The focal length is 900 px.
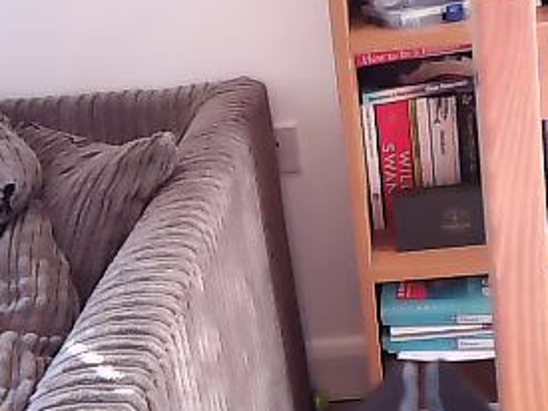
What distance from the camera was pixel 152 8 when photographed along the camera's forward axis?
1275mm

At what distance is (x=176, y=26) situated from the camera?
128.2cm

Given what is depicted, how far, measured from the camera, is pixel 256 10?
4.138ft

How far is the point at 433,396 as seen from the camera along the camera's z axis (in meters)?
0.118

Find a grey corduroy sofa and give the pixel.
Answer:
[38, 324]

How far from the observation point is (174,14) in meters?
1.274

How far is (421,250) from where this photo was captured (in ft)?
3.872

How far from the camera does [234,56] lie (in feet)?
4.243
